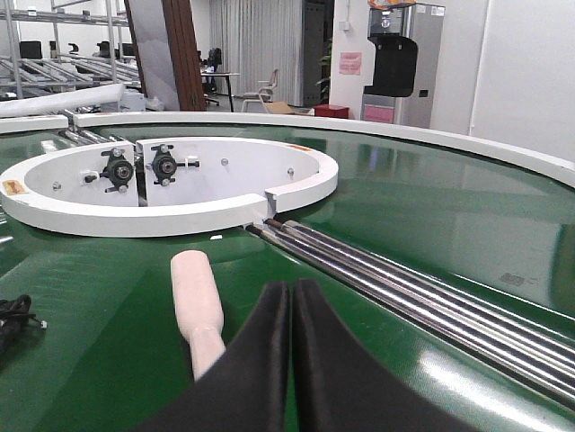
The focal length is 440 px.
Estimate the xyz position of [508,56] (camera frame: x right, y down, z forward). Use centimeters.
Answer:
(152.7, -100.3, 313.5)

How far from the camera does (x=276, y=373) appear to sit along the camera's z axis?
7.6cm

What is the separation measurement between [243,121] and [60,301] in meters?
1.314

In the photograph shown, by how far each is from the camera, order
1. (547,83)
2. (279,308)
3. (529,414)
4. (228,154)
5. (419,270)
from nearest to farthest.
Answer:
1. (279,308)
2. (529,414)
3. (419,270)
4. (228,154)
5. (547,83)

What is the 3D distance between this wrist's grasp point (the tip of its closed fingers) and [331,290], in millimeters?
405

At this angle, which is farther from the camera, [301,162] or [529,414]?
[301,162]

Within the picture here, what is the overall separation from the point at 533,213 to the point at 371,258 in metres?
0.372

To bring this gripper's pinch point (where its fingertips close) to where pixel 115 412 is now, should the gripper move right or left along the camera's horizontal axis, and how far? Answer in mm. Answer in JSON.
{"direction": "left", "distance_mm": 129}

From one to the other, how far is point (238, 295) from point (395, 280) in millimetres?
192

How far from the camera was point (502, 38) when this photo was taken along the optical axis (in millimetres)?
3134

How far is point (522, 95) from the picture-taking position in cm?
311.9

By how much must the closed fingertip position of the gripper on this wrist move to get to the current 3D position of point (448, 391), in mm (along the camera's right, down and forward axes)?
(130, 126, 246)

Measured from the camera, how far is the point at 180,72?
2007mm

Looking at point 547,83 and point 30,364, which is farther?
point 547,83

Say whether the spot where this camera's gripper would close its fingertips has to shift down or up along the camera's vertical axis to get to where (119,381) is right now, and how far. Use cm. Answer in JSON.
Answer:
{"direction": "down", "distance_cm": 11.8}

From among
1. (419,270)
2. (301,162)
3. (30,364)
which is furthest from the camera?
(301,162)

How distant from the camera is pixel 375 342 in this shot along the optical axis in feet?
1.388

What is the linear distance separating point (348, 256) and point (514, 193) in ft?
1.590

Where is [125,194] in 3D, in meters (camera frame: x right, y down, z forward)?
(-0.396, -0.013, 1.080)

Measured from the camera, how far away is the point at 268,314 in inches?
3.80

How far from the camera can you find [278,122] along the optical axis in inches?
66.62

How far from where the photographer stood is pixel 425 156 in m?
1.229

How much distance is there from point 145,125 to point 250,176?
0.664 meters

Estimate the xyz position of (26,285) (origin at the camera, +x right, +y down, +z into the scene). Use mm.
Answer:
(-295, 97, 504)

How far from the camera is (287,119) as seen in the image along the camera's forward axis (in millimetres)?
1695

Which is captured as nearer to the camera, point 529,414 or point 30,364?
point 529,414

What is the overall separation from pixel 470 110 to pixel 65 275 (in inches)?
133.88
